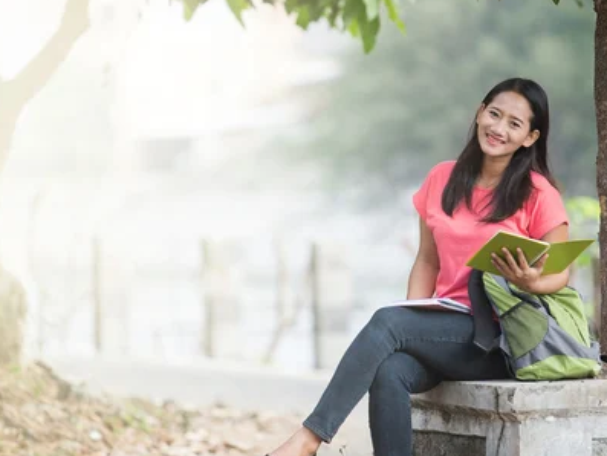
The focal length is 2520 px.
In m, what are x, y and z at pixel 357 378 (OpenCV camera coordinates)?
(0.19, 0.53, 8.92)

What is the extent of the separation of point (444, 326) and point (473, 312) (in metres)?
0.13

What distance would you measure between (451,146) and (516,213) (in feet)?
117

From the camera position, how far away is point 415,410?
995cm

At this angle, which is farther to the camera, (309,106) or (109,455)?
(309,106)

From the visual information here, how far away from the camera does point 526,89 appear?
9.66 m

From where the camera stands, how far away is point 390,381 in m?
9.00

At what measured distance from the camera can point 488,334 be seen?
9.01 metres

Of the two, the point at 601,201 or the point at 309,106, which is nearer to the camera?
the point at 601,201

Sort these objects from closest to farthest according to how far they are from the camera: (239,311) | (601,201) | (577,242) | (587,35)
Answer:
(577,242), (601,201), (239,311), (587,35)

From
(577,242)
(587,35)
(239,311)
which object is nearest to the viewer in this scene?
(577,242)

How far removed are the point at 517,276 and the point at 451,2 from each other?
1435 inches

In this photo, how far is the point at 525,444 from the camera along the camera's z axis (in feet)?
28.3

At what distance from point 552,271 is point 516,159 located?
2.95 feet

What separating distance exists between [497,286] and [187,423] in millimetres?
8084

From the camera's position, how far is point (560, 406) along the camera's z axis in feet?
28.6

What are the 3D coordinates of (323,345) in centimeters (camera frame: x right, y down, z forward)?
(20, 120, 2576)

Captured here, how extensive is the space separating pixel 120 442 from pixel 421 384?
6212 millimetres

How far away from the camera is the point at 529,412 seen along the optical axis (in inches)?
340

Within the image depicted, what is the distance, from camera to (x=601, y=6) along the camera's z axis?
10472 mm

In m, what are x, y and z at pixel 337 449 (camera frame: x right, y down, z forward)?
(0.21, 1.40, 15.98)

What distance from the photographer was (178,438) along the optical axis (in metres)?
16.0

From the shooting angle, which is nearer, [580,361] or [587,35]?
[580,361]
